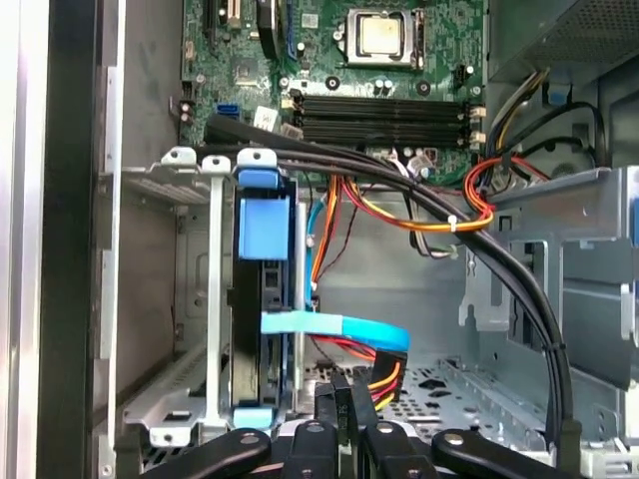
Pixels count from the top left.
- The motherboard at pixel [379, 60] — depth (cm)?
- About 31.7 centimetres.
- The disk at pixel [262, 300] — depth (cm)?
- About 17.9 centimetres.
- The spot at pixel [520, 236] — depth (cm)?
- About 26.9 centimetres.
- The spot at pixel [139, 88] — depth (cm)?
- About 23.6 centimetres.
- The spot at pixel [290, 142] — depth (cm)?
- About 24.7 centimetres.
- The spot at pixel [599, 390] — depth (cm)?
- About 19.4 centimetres.
